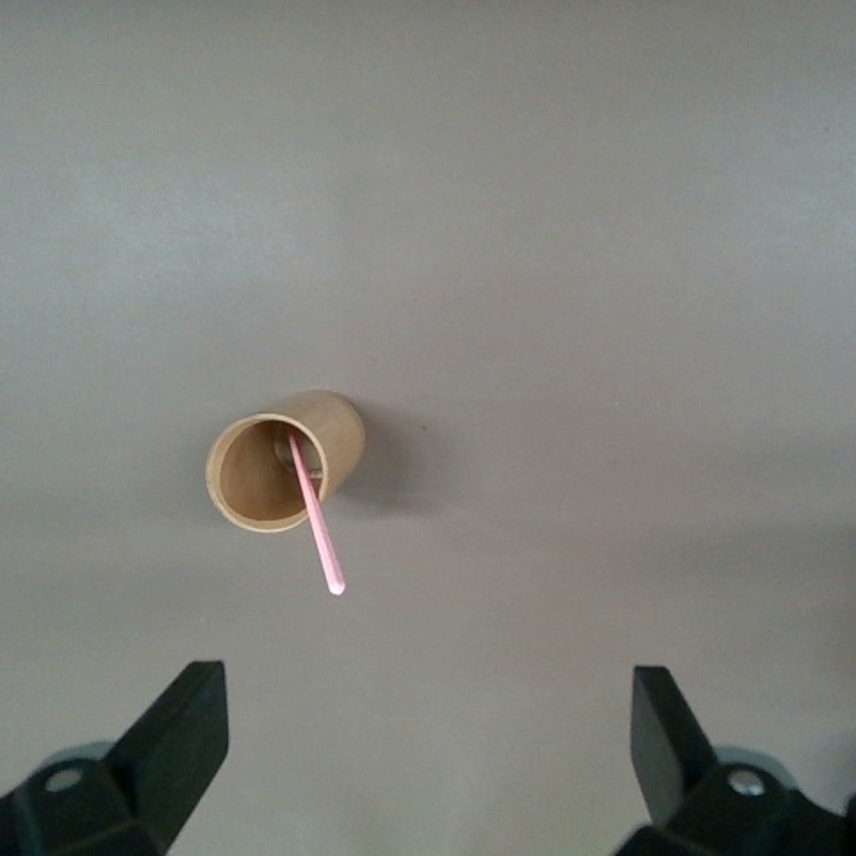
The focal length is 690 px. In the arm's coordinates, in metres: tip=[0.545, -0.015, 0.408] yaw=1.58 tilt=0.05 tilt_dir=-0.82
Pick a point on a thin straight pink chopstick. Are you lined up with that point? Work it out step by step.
Thin straight pink chopstick: at (332, 571)
Going straight down, the gripper lands at: (483, 428)
Error right in the image ≈ -0.086 m
Error up in the image ≈ -0.060 m
Image right, in the arm's axes = (cos(yaw), sin(yaw)) = (cos(1.58), sin(1.58)) = (-0.009, 1.000)
Image up, in the arm's axes = (-sin(yaw), cos(yaw)) = (-1.000, -0.009)
Move = error right × image right + error up × image up = -0.086 × (-0.009, 1.000) + (-0.060) × (-1.000, -0.009) = (0.061, -0.085) m
Target = tip + move = (0.545, -0.015) + (0.061, -0.085) = (0.606, -0.100) m
Length of the move = √(0.061² + (-0.085)²) = 0.105 m
Lined up (within 0.02 m)? 0.105 ≥ 0.02, so no
